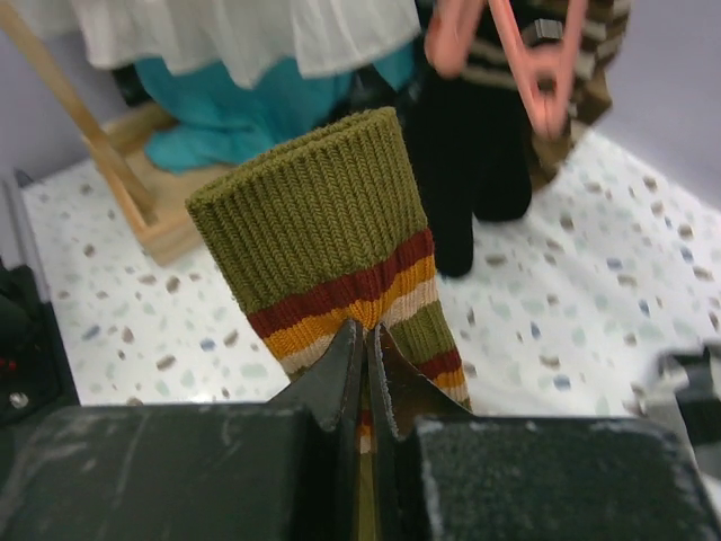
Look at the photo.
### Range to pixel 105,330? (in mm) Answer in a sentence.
The camera's distance to pixel 105,330 comes out to 487 millimetres.

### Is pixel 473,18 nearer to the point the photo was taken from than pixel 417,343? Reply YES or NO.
NO

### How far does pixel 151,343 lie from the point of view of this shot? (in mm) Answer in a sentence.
The camera's distance to pixel 151,343 comes out to 475 millimetres.

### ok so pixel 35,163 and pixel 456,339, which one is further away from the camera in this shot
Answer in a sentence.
Out of pixel 35,163 and pixel 456,339, the one further from the camera is pixel 35,163.

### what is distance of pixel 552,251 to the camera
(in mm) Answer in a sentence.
The camera's distance to pixel 552,251 comes out to 499 millimetres.

